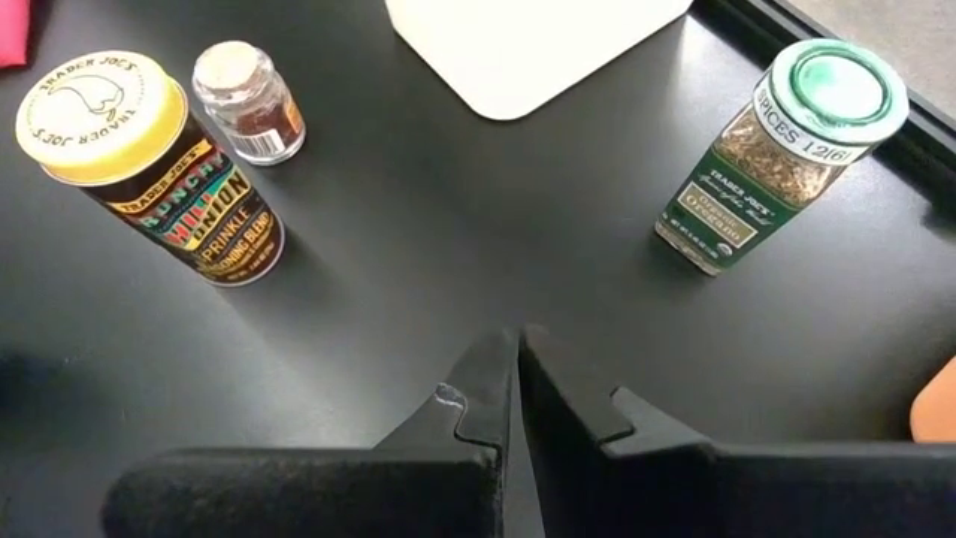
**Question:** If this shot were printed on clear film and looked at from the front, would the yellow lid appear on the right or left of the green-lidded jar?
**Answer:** left

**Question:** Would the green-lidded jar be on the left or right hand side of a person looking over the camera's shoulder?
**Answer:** right

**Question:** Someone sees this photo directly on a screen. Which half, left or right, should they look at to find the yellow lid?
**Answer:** left

